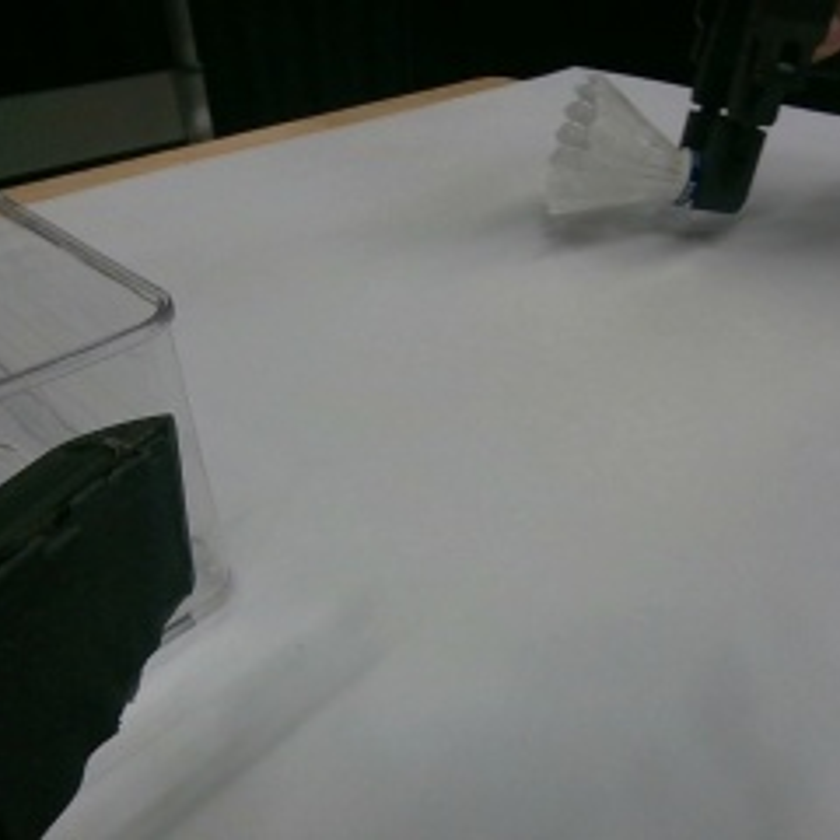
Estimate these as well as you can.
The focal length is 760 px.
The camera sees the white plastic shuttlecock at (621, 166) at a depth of 34.8 centimeters.
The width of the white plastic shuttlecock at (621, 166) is 5.3 centimeters.
